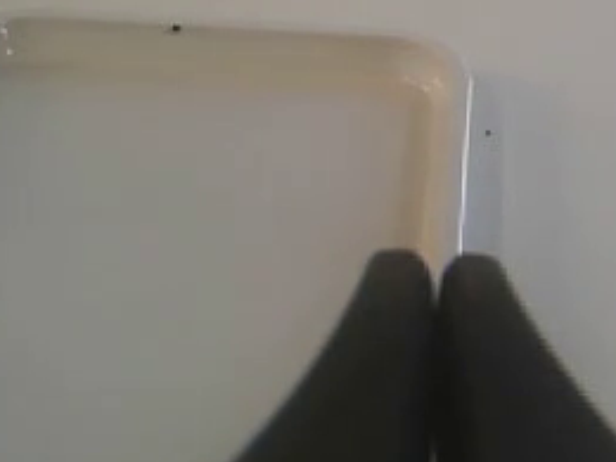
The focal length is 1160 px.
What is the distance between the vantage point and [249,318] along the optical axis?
33.6 centimetres

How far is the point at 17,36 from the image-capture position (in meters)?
0.423

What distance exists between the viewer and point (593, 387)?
31.2 cm

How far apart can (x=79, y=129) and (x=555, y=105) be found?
162 mm

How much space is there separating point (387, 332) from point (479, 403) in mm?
12

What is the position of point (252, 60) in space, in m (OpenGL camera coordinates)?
(-0.020, 0.060, -0.412)

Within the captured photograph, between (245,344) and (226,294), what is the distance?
0.019 metres

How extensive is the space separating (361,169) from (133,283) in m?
0.081

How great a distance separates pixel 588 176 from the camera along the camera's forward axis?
1.215 ft

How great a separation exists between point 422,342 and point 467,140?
0.282m

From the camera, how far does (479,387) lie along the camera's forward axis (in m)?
0.092

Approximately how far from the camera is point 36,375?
1.074 feet

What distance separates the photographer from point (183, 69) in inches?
16.39

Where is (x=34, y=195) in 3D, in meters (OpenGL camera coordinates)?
(-0.085, 0.012, -0.377)

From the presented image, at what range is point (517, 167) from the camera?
37.4cm

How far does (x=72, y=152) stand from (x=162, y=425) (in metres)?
0.115

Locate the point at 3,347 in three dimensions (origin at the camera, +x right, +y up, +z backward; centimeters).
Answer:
(-8.1, -3.0, -33.4)

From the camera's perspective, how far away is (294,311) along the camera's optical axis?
1.108 feet
